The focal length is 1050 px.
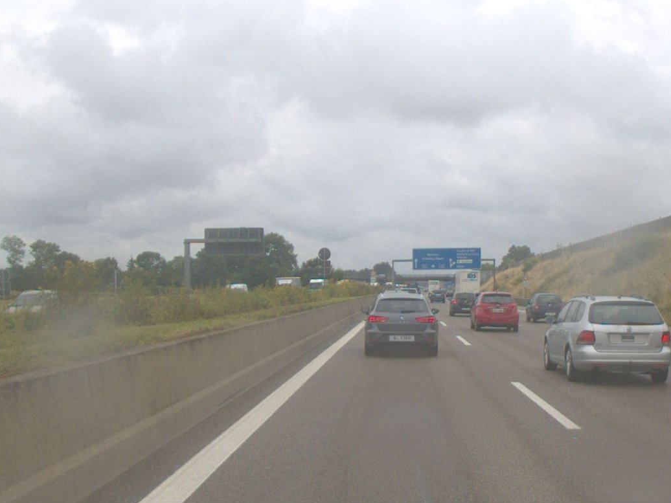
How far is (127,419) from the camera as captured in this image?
9.08 m

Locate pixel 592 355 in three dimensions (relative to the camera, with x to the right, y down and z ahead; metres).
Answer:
(4.06, 1.55, 16.19)

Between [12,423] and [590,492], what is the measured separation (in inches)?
165

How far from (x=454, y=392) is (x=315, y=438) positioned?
209 inches

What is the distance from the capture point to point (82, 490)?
7.44 meters

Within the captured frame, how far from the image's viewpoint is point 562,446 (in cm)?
1017

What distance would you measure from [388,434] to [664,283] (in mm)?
64920

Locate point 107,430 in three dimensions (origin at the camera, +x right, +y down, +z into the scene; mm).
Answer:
(-1810, 1359, 8447)

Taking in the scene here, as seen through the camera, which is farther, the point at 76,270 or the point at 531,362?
the point at 531,362

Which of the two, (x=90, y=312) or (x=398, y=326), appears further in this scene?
(x=398, y=326)

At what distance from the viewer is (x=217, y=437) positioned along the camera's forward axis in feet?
35.5

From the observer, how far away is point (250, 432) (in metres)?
11.2

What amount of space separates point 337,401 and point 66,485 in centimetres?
749

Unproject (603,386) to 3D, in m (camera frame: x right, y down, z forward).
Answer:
(4.38, 2.11, 16.80)

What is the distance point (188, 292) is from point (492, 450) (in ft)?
44.0

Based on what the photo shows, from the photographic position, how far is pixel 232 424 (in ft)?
38.9

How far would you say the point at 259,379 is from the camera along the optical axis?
1663 cm

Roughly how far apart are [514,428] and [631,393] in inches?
183

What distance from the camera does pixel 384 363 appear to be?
22.5m

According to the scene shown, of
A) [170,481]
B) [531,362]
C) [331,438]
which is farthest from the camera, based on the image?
[531,362]

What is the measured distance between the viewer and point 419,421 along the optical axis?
39.5 feet

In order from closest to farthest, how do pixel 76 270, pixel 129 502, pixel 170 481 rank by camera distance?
pixel 129 502, pixel 170 481, pixel 76 270

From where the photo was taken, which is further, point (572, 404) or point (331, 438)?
point (572, 404)
